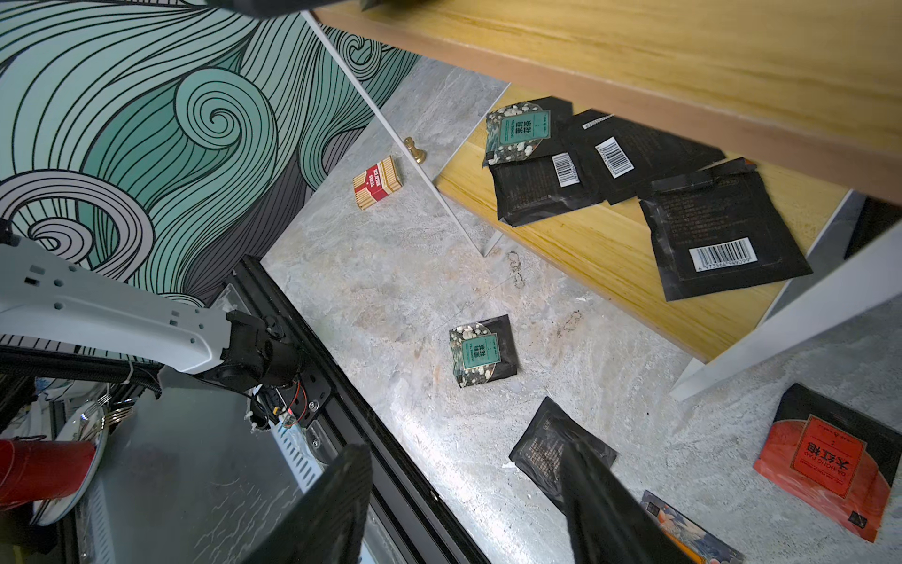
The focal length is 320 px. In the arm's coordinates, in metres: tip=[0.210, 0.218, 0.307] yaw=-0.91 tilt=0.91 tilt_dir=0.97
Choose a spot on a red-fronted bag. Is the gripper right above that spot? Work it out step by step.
Red-fronted bag: at (829, 454)
Where the gripper would land: (556, 431)
Gap right in the picture ≈ 0.226 m
Gap up in the picture ≈ -0.012 m
Picture right, in the arm's axes = (cos(yaw), sin(yaw)) = (cos(-0.91), sin(-0.91)) = (0.614, -0.790)
Picture up, in the arm's axes = (-sin(yaw), cos(yaw)) = (0.790, 0.614)
Move = gap right × picture right + gap up × picture up = 0.226 × (0.614, -0.790) + (-0.012) × (0.790, 0.614) = (0.129, -0.186) m
New position = tip + move = (0.210, 0.218) + (0.129, -0.186) = (0.339, 0.032) m
Distance to move = √(0.129² + (-0.186)²) = 0.226 m
Lined up (within 0.02 m)? 0.226 ≥ 0.02, so no
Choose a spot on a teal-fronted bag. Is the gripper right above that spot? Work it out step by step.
Teal-fronted bag: at (520, 128)
Where the gripper would land: (556, 431)
Gap right in the picture ≈ 0.006 m (as if seen from straight overhead; perspective puts the point's pixel left of the landing spot)
Gap up in the picture ≈ 0.256 m
Picture right, in the arm's axes = (cos(yaw), sin(yaw)) = (cos(-0.91), sin(-0.91)) = (0.614, -0.790)
Picture up, in the arm's axes = (-sin(yaw), cos(yaw)) = (0.790, 0.614)
Move = gap right × picture right + gap up × picture up = 0.006 × (0.614, -0.790) + 0.256 × (0.790, 0.614) = (0.206, 0.152) m
New position = tip + move = (0.210, 0.218) + (0.206, 0.152) = (0.416, 0.370) m
Distance to move = √(0.206² + 0.152²) = 0.256 m
Lined up (within 0.02 m)? 0.256 ≥ 0.02, so no
